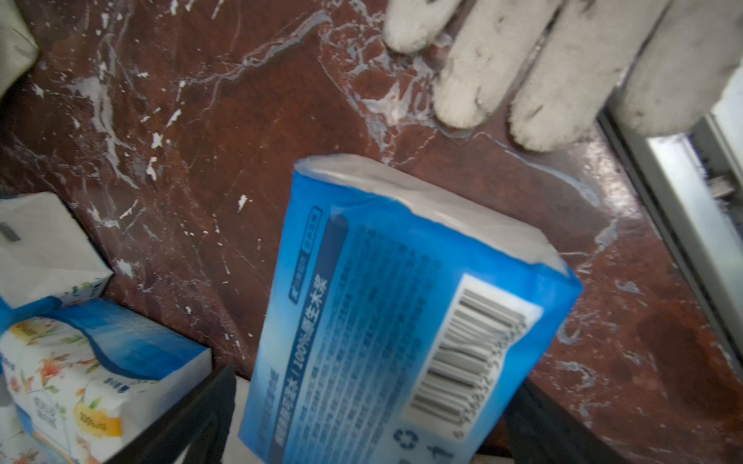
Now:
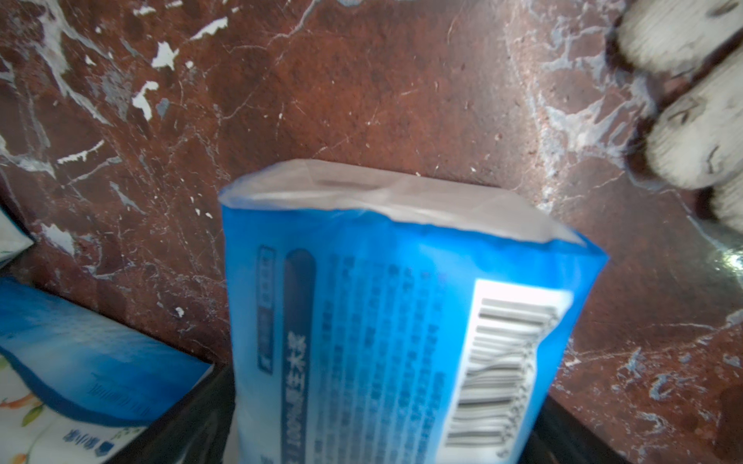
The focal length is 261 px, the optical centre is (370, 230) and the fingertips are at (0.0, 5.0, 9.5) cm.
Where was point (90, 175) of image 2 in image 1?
[134, 222]
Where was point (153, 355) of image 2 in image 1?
[170, 341]
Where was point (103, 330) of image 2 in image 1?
[145, 326]
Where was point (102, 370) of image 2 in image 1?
[137, 347]
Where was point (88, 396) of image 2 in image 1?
[124, 361]
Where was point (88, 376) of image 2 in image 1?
[128, 350]
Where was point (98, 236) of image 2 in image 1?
[141, 262]
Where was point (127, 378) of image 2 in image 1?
[150, 353]
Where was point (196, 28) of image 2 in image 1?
[167, 119]
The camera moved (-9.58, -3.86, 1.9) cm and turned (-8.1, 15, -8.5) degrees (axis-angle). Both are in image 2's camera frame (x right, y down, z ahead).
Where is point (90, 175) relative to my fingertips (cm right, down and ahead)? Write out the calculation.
In image 1: (134, 222)
Lens distortion: small
Without the rotation = (134, 222) rotated by (8.1, -15, 8.5) degrees = (-36, 119)
Disparity in x = -36 - 90 = -126 px
Pixels from centre = -36 - 370 = -406 px
Depth = (focal length * move right - pixels from centre * move ahead) / disparity = (261 * (-9.58) - (-406) * 1.9) / (-126) = (-2500.38 - (-771.4)) / (-126) = -1728.98 / (-126) = 13.7 cm
Right of the camera: about -14.8 cm
Down from the camera: about -2.7 cm
From the fingertips = (right, down, depth) - fingertips = (-14.8, -2.7, 13.7) - (0.0, 5.0, 9.5) = (-14.8, -7.7, 4.2) cm
Is that point where the fingertips would close? no
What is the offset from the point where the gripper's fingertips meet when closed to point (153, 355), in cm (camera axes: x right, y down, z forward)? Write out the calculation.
In image 1: (170, 341)
Lens distortion: small
Without the rotation = (170, 341) rotated by (8.1, -15, 8.5) degrees = (29, 282)
Disparity in x = 29 - 153 = -124 px
Pixels from centre = 29 - 370 = -341 px
Depth = (focal length * move right - pixels from centre * move ahead) / disparity = (261 * (-9.58) - (-341) * 1.9) / (-124) = (-2500.38 - (-647.9)) / (-124) = -1852.48 / (-124) = 14.9 cm
Right of the camera: about -12.5 cm
Down from the camera: about 6.7 cm
From the fingertips = (right, down, depth) - fingertips = (-12.5, 6.7, 14.9) - (0.0, 5.0, 9.5) = (-12.5, 1.7, 5.4) cm
Is that point where the fingertips would close? no
